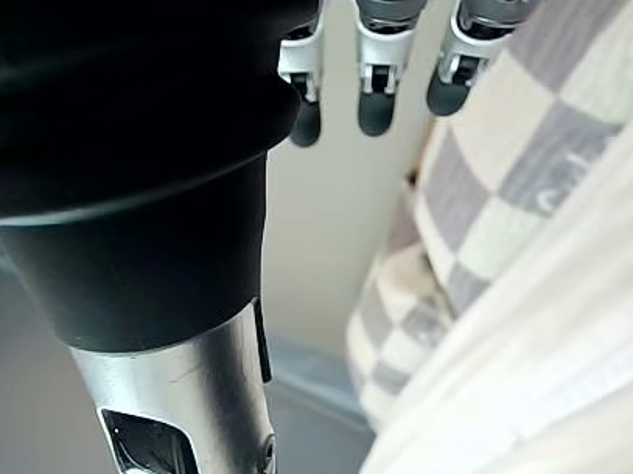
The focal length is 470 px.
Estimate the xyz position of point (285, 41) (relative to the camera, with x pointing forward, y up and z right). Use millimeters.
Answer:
(129, 55, -9)

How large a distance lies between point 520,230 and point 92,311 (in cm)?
64.1

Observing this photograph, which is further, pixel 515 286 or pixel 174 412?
pixel 515 286

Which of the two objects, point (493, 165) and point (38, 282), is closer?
point (38, 282)

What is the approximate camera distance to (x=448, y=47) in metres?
0.142

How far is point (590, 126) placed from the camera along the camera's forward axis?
499 millimetres

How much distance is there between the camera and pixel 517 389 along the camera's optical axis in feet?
1.618

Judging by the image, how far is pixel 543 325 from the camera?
0.467 meters

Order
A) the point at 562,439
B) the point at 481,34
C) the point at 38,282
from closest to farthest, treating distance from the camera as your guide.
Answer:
the point at 38,282, the point at 481,34, the point at 562,439

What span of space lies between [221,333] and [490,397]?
1.876 ft

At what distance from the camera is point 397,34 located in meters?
0.131

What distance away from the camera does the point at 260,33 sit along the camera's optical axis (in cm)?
5.2

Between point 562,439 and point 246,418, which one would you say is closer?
point 246,418

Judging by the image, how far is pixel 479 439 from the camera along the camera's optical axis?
0.583m

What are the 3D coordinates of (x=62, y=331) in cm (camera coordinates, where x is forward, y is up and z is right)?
(5.9, -1.2, -3.3)

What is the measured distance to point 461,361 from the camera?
727mm

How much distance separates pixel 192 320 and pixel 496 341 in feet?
1.941

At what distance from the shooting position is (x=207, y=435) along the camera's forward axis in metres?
0.068

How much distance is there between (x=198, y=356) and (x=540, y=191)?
1.937 ft

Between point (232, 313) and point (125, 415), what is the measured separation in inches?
0.84

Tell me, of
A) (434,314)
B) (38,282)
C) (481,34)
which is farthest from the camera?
(434,314)

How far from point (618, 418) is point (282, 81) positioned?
0.377 meters

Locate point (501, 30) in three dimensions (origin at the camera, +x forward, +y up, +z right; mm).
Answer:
(121, 53, 47)
